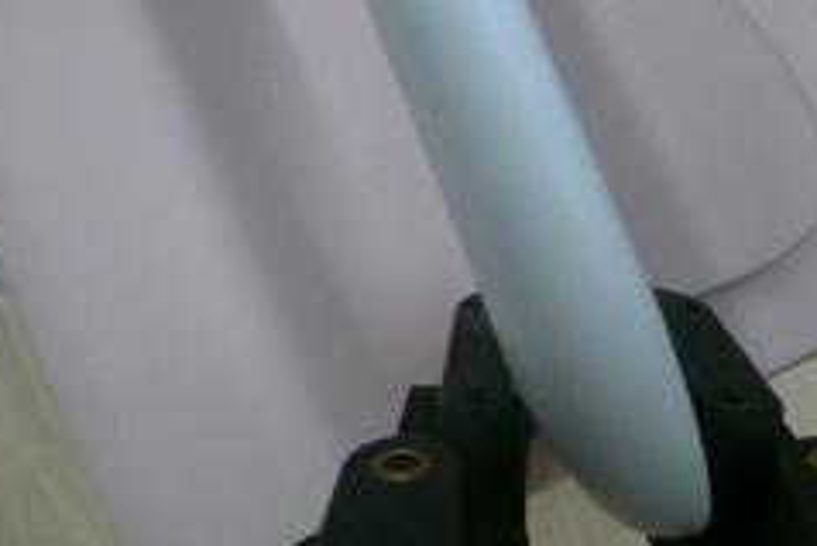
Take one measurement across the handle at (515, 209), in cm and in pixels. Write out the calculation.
True size ≈ 1.5 cm
Edges: (458, 233), (601, 175)
Size in pixels = √((601 - 458)² + (233 - 175)²) = 154 px
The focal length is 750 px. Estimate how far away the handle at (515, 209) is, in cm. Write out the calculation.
Depth = focal length · true size / size in pixels = 750 · 1.5 / 154 = 7.3 cm
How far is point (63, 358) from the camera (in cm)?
11.4
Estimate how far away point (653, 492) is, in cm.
7.4
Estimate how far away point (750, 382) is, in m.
0.08
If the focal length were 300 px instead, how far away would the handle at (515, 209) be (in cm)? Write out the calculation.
Depth = focal length · true size / size in pixels = 300 · 1.5 / 154 = 2.9 cm
